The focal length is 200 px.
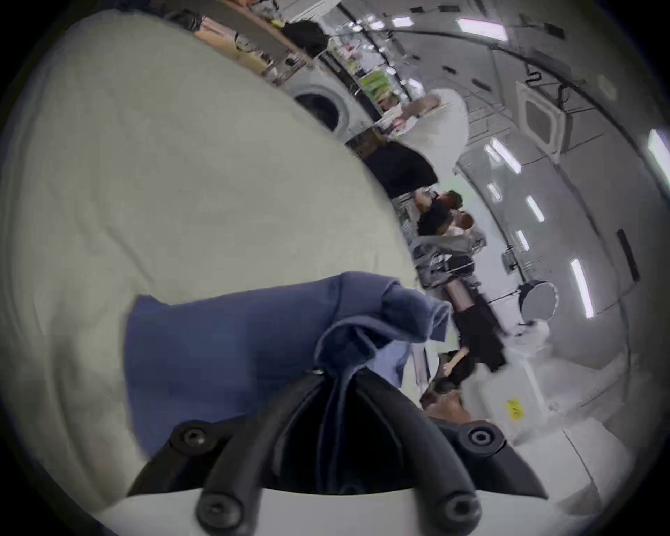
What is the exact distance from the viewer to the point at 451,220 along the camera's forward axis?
157.3cm

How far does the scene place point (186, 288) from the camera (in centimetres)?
14.7

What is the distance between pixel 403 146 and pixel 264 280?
119.6 centimetres

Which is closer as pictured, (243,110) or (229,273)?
(229,273)

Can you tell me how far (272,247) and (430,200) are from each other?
167.4 cm

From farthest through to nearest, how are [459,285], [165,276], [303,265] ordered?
[303,265] > [459,285] > [165,276]

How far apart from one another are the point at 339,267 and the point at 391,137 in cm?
120.2

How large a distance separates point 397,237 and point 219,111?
2.869 ft

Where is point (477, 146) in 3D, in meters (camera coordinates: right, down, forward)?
(4.941, -4.234, 4.861)

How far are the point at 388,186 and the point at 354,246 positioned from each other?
3.110ft

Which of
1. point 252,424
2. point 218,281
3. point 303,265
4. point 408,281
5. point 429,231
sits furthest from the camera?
point 429,231

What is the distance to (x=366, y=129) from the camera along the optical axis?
3.508 ft

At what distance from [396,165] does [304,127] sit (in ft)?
2.438

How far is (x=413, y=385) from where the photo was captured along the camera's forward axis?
18.91 inches

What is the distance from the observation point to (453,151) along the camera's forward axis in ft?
3.351

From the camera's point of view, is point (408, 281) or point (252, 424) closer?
point (252, 424)

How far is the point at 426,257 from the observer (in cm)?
158.2

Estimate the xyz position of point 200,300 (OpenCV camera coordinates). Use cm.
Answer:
(-12.1, 2.8, 15.1)

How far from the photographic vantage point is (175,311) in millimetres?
129

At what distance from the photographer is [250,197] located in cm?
25.2

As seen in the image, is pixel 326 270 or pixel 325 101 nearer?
pixel 326 270

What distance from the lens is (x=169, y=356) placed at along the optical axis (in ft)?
0.358

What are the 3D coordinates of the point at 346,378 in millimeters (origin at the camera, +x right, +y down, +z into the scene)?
(5, 52, 85)
